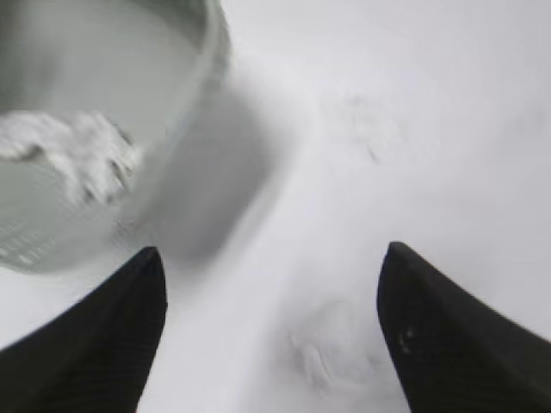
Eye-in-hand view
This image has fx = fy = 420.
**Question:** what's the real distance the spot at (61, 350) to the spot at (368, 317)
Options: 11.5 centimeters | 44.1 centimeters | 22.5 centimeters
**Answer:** 22.5 centimeters

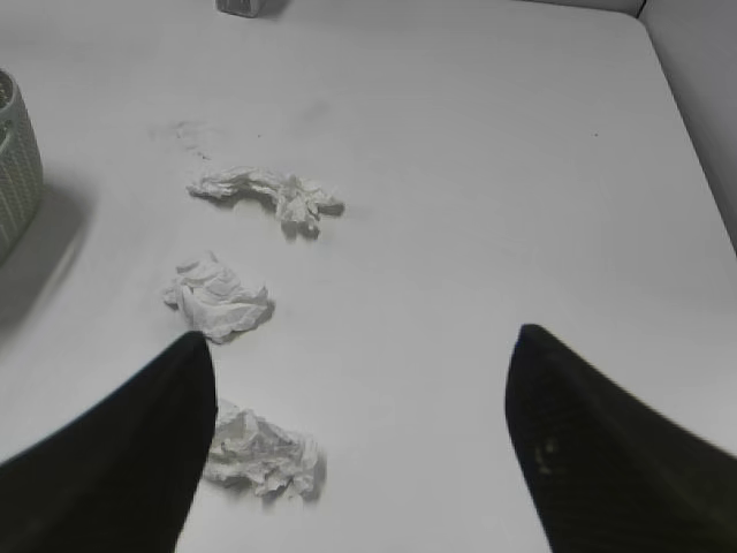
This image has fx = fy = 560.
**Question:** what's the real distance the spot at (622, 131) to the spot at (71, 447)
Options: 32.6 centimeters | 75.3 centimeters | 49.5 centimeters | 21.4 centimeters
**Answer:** 49.5 centimeters

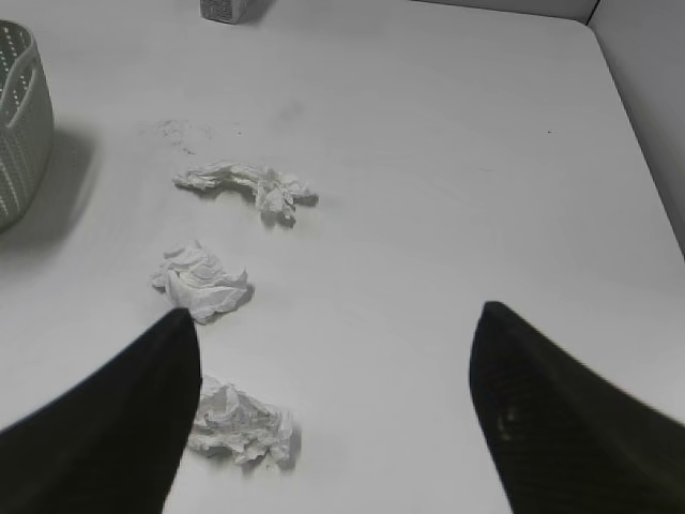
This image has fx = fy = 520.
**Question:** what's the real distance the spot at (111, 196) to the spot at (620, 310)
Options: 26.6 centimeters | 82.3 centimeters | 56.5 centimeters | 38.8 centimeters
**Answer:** 38.8 centimeters

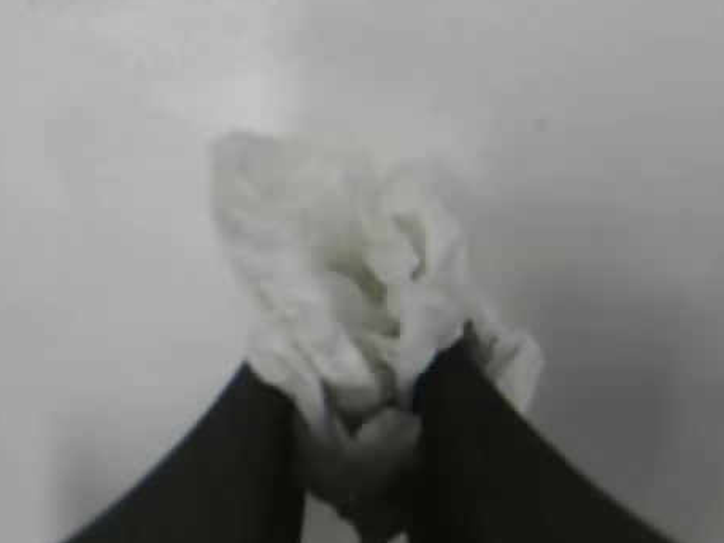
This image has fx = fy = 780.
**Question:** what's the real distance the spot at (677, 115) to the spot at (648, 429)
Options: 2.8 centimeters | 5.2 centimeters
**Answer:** 5.2 centimeters

